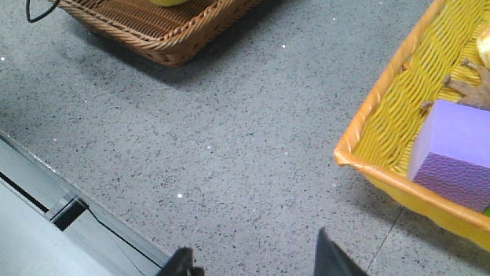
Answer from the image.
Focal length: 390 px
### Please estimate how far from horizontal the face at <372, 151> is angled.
about 62 deg

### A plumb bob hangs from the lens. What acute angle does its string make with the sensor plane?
about 50 deg

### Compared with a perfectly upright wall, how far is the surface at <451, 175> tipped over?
about 5 deg

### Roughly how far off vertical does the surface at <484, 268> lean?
about 90 deg

